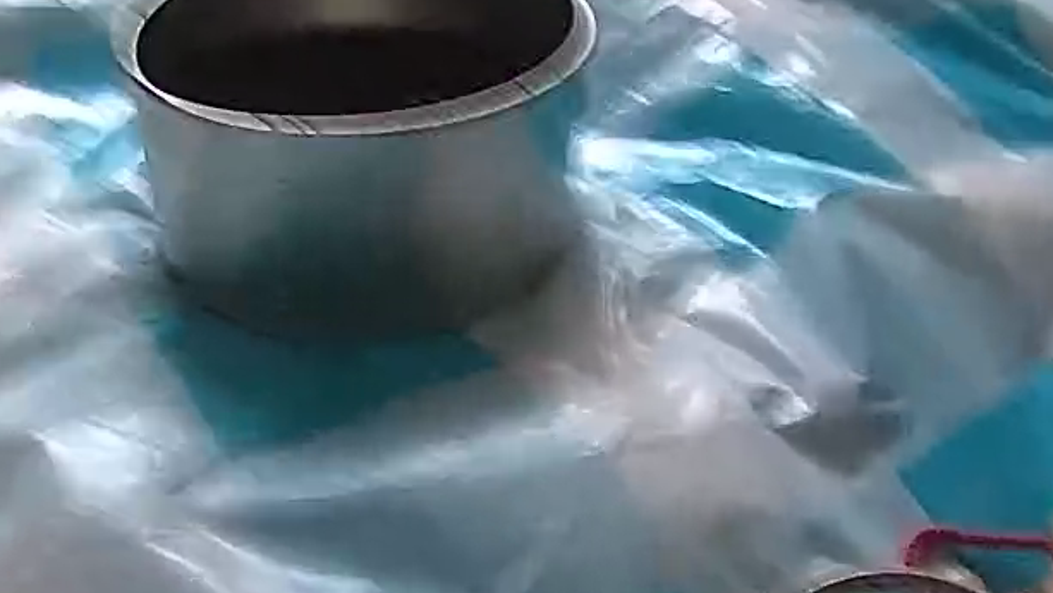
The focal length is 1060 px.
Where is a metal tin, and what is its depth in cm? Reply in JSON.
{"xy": [301, 85], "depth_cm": 24.9}
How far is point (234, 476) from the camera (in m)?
0.175
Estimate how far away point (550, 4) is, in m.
0.225
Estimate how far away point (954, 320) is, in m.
0.206
